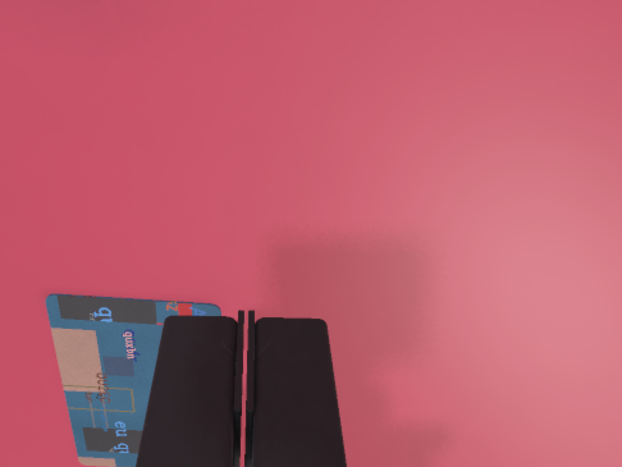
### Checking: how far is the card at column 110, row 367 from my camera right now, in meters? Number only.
0.188

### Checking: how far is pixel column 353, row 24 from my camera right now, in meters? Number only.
0.133

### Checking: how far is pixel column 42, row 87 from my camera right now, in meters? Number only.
0.137

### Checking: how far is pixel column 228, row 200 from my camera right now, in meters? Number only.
0.156

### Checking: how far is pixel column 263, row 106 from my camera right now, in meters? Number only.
0.142

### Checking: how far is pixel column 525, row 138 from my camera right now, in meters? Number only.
0.150

